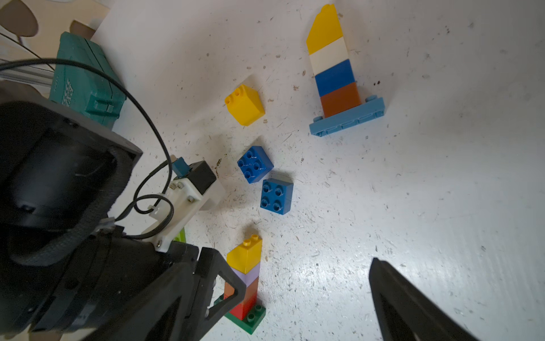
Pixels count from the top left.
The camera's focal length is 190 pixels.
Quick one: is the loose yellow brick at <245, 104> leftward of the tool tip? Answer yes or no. yes
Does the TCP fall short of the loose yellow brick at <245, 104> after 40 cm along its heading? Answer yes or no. no
